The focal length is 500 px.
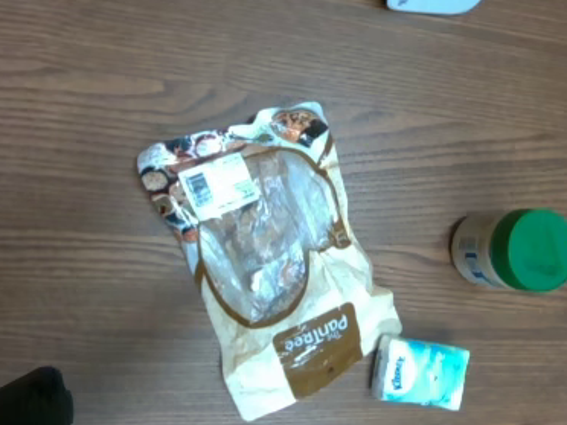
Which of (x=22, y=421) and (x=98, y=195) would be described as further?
(x=98, y=195)

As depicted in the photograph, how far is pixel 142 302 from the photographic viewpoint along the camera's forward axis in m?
0.39

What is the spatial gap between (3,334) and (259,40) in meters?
0.30

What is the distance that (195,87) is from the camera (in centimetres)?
40.3

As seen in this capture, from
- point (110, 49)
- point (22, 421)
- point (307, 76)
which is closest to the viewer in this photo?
point (22, 421)

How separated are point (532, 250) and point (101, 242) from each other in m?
0.33

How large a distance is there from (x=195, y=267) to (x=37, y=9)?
0.736 feet

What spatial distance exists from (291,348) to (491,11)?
36.7cm

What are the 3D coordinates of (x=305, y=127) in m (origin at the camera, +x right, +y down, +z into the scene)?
(0.019, -0.068, 0.399)

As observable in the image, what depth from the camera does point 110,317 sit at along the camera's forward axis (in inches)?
14.98

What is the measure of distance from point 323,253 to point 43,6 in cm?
28.0

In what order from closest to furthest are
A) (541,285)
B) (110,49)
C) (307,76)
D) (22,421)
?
(22,421) → (541,285) → (110,49) → (307,76)

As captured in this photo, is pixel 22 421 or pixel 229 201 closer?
pixel 22 421

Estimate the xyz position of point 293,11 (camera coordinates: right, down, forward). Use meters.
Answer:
(0.009, -0.171, 0.424)

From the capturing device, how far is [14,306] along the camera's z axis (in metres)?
0.37

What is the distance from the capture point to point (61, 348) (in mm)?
373

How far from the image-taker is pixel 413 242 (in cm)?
43.5

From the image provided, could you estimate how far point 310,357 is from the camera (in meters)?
0.39

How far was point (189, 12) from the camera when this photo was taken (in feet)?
1.33

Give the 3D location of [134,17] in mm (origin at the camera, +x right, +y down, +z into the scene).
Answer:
(-114, -151, 397)

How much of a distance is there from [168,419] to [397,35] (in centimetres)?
37.7

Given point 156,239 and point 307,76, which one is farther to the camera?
point 307,76

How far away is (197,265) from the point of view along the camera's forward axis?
38.7 cm
